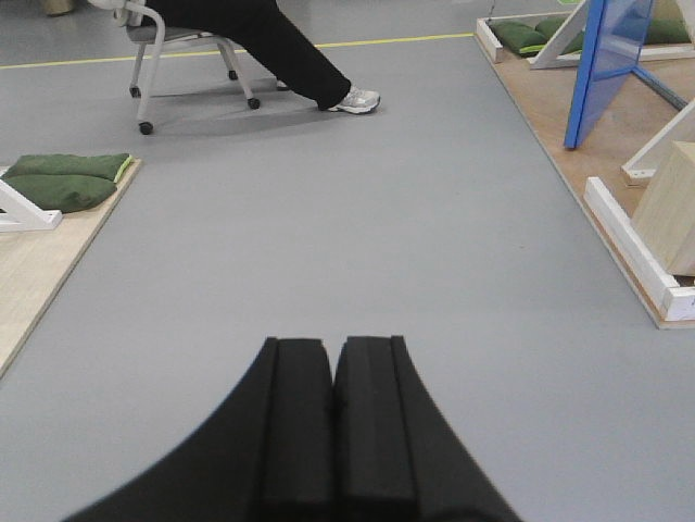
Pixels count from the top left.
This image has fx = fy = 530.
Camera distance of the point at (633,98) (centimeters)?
approximately 219.4 centimeters

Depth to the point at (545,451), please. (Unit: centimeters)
approximately 101.5 centimeters

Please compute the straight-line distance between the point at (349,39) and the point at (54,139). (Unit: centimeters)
approximately 174.2 centimeters

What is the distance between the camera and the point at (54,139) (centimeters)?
approximately 240.7 centimeters

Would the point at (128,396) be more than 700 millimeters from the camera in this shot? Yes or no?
yes

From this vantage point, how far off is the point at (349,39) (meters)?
approximately 3.246 meters

